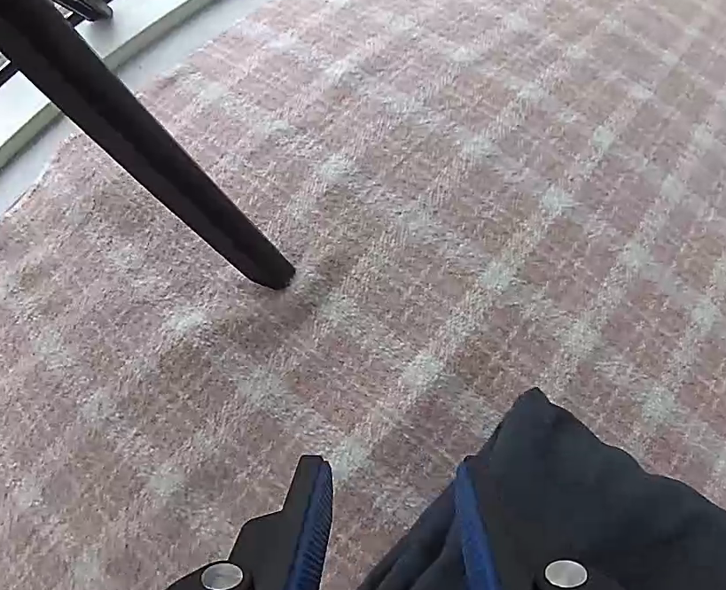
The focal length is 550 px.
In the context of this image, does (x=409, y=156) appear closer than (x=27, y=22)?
No

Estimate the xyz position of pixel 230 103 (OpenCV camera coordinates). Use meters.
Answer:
(-0.058, -0.083, 0.222)

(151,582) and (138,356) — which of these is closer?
(151,582)

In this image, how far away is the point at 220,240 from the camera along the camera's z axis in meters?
0.17

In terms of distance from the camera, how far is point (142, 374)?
0.17 m

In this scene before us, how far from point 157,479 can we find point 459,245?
5.13 inches

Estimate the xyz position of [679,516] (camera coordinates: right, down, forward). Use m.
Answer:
(0.098, 0.068, 0.138)

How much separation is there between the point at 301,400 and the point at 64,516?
0.09m

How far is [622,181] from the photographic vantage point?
202mm

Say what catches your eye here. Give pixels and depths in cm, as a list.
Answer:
- black tripod [50,83]: 11.2 cm
- blanket [581,172]: 20.3 cm

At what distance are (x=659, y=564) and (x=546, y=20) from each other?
250mm

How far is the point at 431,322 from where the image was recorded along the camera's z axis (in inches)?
7.05

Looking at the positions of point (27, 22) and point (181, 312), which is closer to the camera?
point (27, 22)

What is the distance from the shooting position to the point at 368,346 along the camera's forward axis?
0.578 feet

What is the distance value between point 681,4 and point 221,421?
33.9 cm

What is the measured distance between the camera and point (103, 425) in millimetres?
168

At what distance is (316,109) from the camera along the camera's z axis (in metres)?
0.22

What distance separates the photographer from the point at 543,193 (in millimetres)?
199
